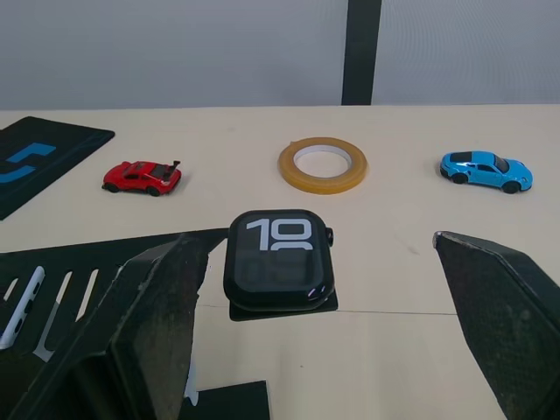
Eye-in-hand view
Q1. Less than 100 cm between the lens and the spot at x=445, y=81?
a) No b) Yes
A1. b)

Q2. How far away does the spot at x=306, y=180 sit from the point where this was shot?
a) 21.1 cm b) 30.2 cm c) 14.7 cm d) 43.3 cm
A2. d)

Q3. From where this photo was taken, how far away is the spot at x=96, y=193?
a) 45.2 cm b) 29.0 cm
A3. a)

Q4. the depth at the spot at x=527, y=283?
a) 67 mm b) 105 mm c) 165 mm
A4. a)

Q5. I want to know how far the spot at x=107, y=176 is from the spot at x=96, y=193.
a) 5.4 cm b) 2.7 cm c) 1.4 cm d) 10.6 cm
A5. b)

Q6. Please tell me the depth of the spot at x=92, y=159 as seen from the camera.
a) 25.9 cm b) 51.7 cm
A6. b)

